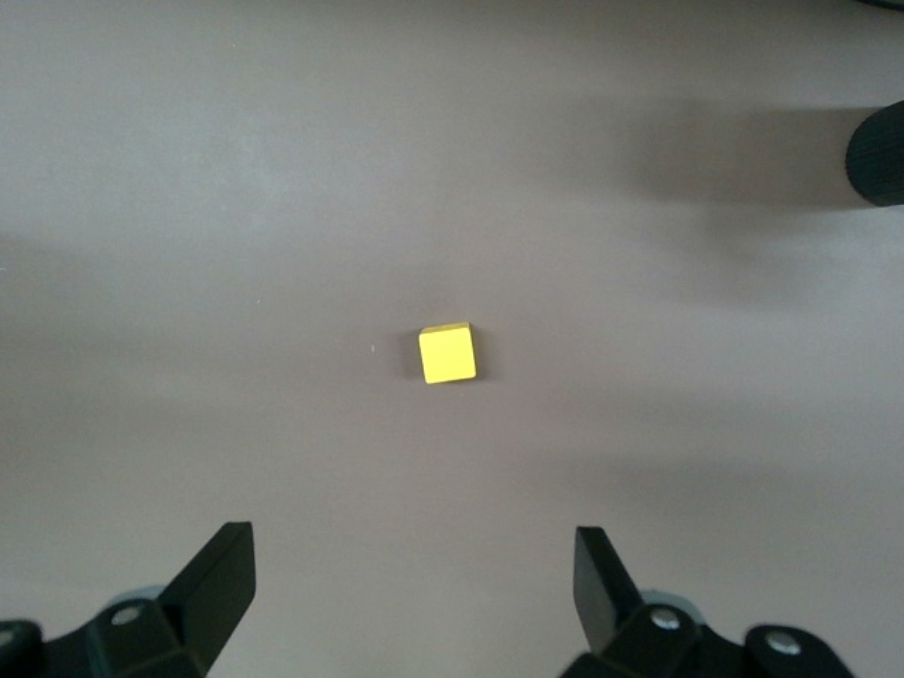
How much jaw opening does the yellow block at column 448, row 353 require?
Close to 0.053 metres.
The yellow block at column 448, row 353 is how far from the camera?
Roughly 0.522 metres.
